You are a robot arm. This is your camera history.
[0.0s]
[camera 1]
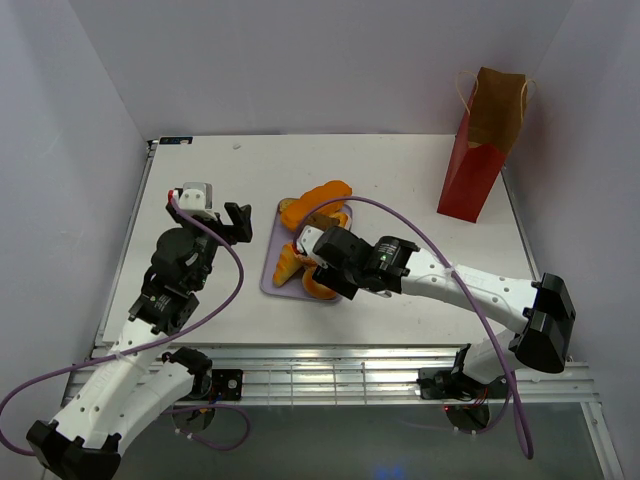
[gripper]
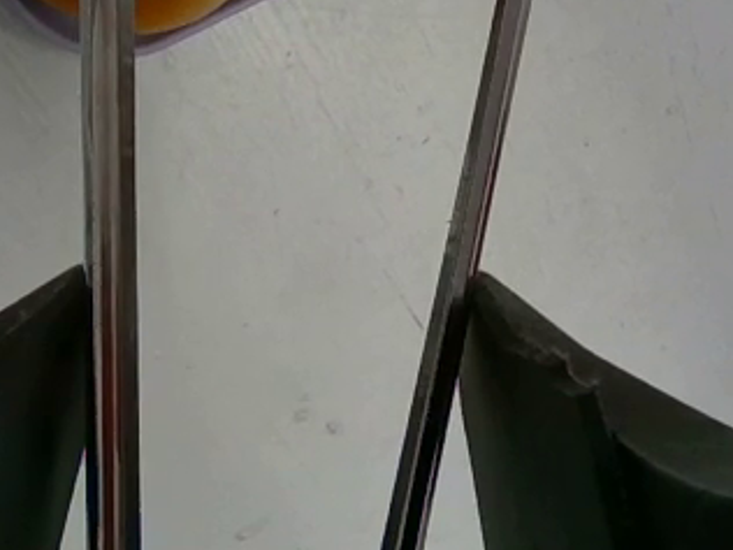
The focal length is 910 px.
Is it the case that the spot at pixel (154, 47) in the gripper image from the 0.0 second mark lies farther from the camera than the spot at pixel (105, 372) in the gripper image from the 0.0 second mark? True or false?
true
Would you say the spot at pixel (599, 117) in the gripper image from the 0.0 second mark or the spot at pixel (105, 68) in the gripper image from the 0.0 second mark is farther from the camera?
the spot at pixel (599, 117) in the gripper image from the 0.0 second mark
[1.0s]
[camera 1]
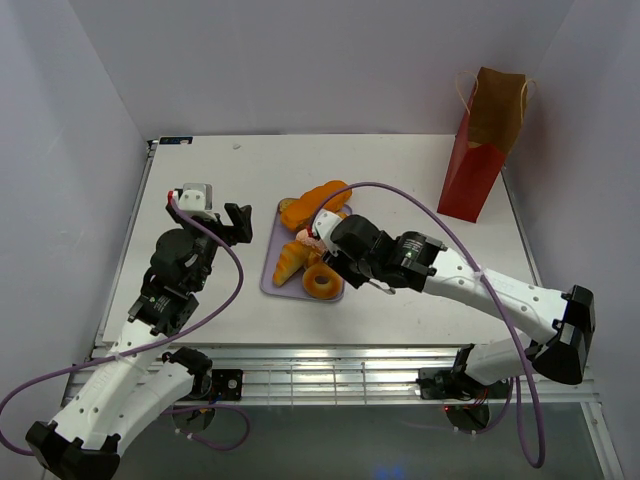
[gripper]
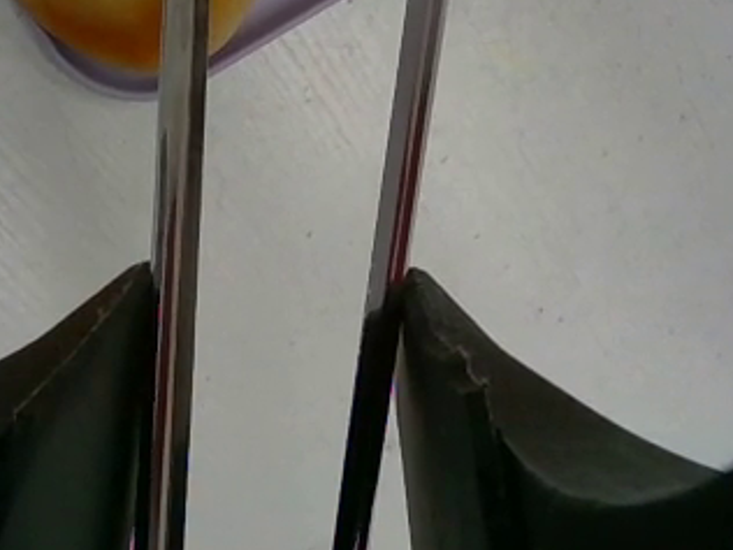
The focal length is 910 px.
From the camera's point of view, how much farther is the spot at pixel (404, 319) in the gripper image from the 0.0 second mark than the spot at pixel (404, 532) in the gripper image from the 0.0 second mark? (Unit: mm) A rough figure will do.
182mm
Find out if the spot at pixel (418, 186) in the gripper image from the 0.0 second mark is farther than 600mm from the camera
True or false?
false
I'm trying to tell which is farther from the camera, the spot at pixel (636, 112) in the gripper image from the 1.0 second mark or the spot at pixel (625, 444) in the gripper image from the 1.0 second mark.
the spot at pixel (636, 112) in the gripper image from the 1.0 second mark
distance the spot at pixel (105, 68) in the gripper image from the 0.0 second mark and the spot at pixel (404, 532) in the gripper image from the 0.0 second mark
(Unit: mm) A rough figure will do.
96mm
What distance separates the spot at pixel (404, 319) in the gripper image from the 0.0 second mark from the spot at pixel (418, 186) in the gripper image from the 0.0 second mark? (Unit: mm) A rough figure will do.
54mm
